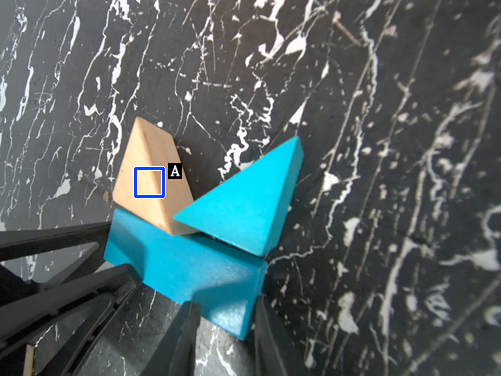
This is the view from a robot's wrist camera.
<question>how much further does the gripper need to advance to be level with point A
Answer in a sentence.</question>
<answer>The forward distance from the fingertips along the tool axis to point A is 2.3 cm.</answer>
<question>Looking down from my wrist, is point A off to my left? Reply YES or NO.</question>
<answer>YES.</answer>
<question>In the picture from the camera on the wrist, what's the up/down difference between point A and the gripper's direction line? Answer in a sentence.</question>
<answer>In the wrist camera image, the vertical offset of point A from the gripper's pointing line is 4.9 cm up.</answer>
